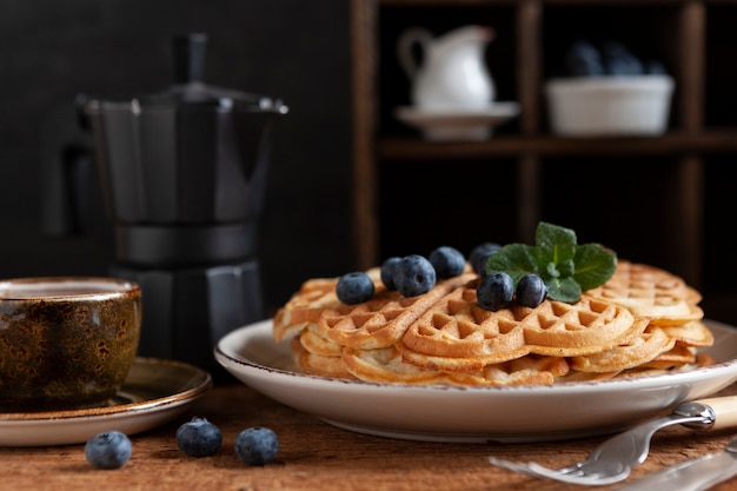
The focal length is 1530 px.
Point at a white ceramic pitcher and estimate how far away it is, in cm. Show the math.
Location: (447, 67)
Opposite edges: (397, 47), (495, 87)
Apparent span = sqrt((495 - 397)^2 + (87 - 47)^2) = 106 px
Actual span ≈ 7.1 cm
Depth = focal length * actual span / apparent span = 1530 * 7.1 / 106 = 102.5 cm
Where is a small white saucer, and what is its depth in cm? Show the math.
Location: (457, 120)
Opposite edges: (397, 118), (518, 113)
Apparent span = sqrt((518 - 397)^2 + (118 - 113)^2) = 121 px
Actual span ≈ 8.0 cm
Depth = focal length * actual span / apparent span = 1530 * 8.0 / 121 = 101.2 cm
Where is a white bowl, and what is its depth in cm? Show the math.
Location: (610, 105)
Opposite edges: (549, 107), (670, 101)
Apparent span = sqrt((670 - 549)^2 + (107 - 101)^2) = 121 px
Actual span ≈ 8.0 cm
Depth = focal length * actual span / apparent span = 1530 * 8.0 / 121 = 101.2 cm
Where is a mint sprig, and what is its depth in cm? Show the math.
Location: (557, 261)
Opposite edges: (491, 254), (615, 269)
Apparent span = sqrt((615 - 491)^2 + (269 - 254)^2) = 125 px
Actual span ≈ 5.1 cm
Depth = focal length * actual span / apparent span = 1530 * 5.1 / 125 = 62.4 cm
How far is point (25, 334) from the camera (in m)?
0.595
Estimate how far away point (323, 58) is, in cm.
114.7
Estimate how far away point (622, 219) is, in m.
1.123
